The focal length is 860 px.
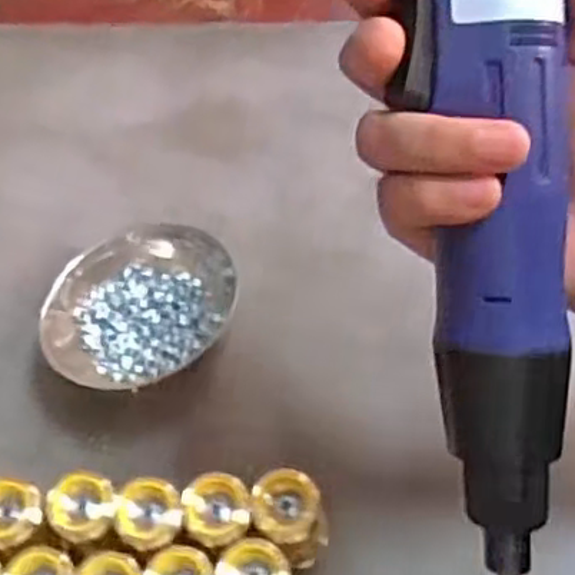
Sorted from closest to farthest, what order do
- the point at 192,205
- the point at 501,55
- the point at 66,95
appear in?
the point at 501,55
the point at 192,205
the point at 66,95

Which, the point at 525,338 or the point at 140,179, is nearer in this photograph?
the point at 525,338

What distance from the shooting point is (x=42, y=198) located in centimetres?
55.9

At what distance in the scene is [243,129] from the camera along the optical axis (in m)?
0.58

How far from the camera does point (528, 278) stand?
245 mm

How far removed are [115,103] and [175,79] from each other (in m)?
0.05

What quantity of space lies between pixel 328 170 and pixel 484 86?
31.8 centimetres

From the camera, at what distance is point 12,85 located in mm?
605

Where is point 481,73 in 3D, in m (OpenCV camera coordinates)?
(0.053, -0.059, 0.237)

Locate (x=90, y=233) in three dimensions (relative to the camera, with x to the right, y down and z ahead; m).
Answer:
(-0.125, -0.034, 0.541)

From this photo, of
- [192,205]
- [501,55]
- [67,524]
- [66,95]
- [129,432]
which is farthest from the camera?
[66,95]

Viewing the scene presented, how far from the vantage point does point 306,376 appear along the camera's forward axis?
487 millimetres

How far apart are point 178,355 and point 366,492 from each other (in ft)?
0.41

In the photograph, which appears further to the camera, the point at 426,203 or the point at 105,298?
the point at 105,298

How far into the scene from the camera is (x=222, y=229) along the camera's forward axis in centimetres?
53.3

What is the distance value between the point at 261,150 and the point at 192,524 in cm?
26.7

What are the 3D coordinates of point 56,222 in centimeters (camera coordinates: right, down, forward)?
(-15.0, -4.2, 55.0)

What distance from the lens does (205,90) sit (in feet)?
1.96

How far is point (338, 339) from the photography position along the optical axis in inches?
19.41

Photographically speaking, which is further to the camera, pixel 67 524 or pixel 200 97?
pixel 200 97

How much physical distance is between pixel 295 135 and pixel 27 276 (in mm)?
199

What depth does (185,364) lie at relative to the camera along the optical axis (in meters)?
0.49

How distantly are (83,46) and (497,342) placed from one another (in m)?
0.48
